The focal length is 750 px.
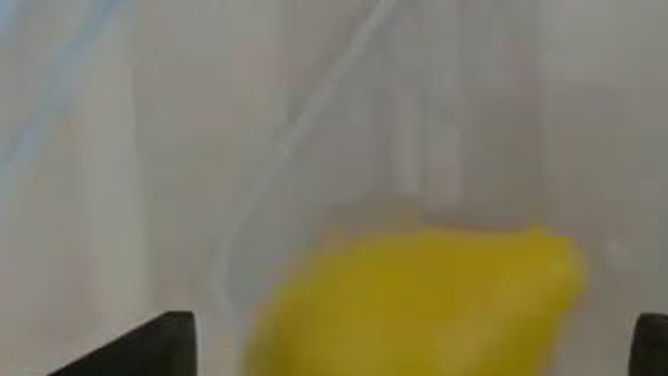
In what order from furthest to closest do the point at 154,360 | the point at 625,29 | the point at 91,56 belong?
1. the point at 91,56
2. the point at 625,29
3. the point at 154,360

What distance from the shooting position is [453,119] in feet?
0.45

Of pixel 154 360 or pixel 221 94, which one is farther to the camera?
pixel 221 94

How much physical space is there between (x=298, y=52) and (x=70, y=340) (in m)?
0.08

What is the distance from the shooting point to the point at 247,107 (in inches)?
5.73

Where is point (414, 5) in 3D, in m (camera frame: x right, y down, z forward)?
(0.014, -0.033, 0.136)

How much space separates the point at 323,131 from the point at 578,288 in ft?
0.18

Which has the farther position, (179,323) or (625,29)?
(625,29)

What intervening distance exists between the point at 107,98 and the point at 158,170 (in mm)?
18

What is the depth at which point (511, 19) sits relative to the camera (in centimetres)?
13.3

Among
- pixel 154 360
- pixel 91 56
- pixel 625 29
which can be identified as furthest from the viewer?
pixel 91 56

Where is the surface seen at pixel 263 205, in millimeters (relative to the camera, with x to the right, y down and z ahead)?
(-14, 3, 146)

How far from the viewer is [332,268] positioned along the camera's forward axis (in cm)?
13.2

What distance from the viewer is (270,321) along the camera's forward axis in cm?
13.5

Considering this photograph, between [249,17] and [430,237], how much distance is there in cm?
5.4

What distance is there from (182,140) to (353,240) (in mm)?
39

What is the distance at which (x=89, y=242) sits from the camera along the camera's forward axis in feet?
0.51

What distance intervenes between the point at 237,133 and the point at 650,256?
79 mm

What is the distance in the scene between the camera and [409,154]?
0.454 feet

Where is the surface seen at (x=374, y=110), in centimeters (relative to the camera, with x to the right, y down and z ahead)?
(0.8, -1.4, 13.9)

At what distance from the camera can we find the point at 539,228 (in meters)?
0.13

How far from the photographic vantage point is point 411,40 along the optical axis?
0.14 metres
